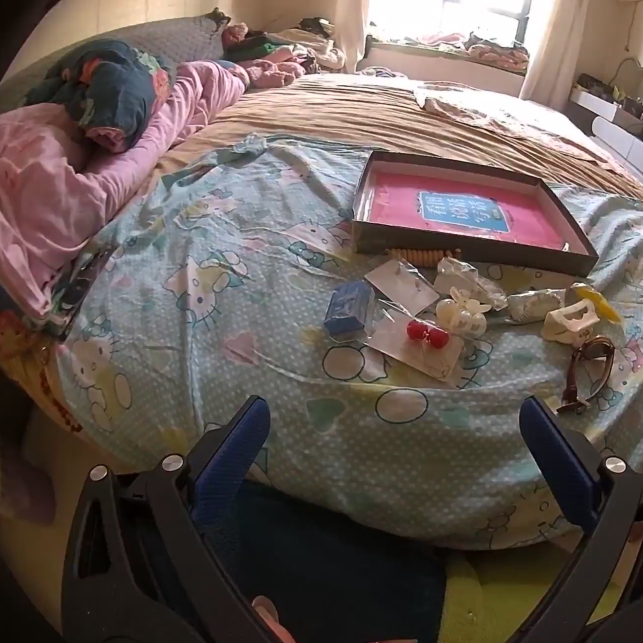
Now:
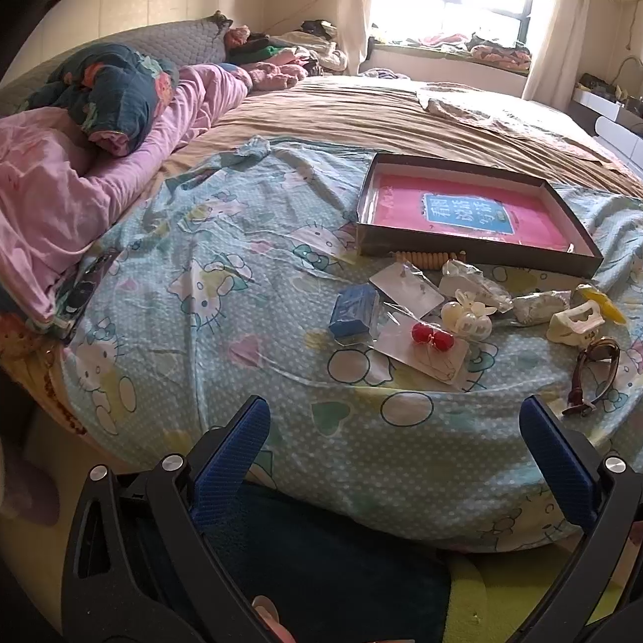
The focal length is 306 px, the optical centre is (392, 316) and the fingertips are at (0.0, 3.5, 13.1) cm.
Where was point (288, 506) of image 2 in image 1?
[284, 503]
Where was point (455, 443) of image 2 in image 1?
[449, 441]
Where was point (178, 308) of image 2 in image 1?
[174, 305]
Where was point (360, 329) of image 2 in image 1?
[356, 326]
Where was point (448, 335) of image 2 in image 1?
[443, 332]
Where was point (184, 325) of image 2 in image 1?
[180, 322]
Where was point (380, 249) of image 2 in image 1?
[376, 246]
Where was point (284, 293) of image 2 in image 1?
[279, 290]
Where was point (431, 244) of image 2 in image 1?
[427, 242]
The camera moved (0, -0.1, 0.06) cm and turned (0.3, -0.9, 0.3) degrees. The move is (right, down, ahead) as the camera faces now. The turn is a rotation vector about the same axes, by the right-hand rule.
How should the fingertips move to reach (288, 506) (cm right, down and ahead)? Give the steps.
In image 1: (284, 503)
Lens distortion: too large to triangulate
Depth by eye ≈ 19.1 cm
Right of the camera ≈ -8.0 cm
Down from the camera ≈ 14.5 cm
Offset = (right, down, depth) - fingertips = (-8.0, 14.5, 19.1) - (0.0, 3.5, 13.1) = (-8.0, 11.0, 6.0) cm
Is that point where the fingertips would close? no
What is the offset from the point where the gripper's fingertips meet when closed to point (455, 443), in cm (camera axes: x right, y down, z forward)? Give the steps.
In image 1: (449, 441)
Lens distortion: small
Corrected for the turn = (449, 441) rotated by (-0.3, 0.9, -0.3) degrees = (455, 443)
Disparity in x = 455 - 455 = 0 px, too small to triangulate
Depth by eye ≈ 19.9 cm
Right of the camera ≈ 4.4 cm
Down from the camera ≈ 8.9 cm
Offset = (right, down, depth) - fingertips = (4.4, 8.9, 19.9) - (0.0, 3.5, 13.1) = (4.4, 5.4, 6.8) cm
Is that point where the fingertips would close? no
